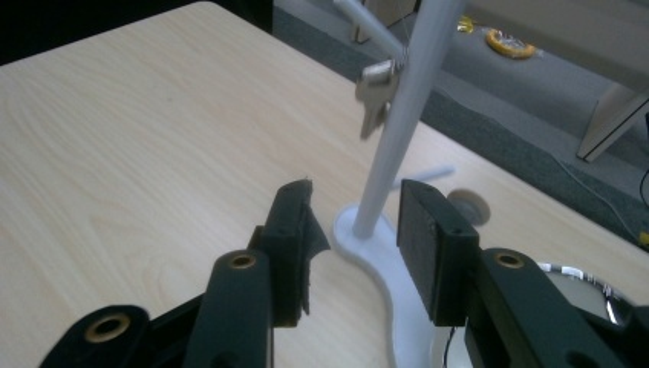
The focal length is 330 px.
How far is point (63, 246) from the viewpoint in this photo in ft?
0.945

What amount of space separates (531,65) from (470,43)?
31.4cm

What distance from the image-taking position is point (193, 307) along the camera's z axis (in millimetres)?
66

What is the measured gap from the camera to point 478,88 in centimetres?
148.8

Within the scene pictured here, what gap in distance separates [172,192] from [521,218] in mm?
367

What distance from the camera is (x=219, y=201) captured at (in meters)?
0.332

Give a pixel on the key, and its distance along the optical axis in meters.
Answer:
(375,95), 0.198 meters

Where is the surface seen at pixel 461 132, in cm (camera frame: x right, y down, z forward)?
(54.0, -20.0, 130.4)

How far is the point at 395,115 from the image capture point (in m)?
0.202

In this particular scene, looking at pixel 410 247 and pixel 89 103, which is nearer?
pixel 410 247

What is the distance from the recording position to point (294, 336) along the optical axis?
0.861ft

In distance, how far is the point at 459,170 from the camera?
38.8cm

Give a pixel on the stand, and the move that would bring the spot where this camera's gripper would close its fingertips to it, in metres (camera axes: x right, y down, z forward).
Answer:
(406,100), offset (0.039, -0.055, 0.081)

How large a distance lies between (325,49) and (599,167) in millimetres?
1223

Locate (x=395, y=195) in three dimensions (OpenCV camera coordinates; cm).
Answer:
(7.6, 1.3, 35.5)

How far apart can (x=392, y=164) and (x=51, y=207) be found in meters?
0.316

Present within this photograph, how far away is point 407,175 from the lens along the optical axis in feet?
1.237

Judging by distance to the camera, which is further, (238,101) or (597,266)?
(238,101)

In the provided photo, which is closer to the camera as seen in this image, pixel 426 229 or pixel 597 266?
pixel 426 229
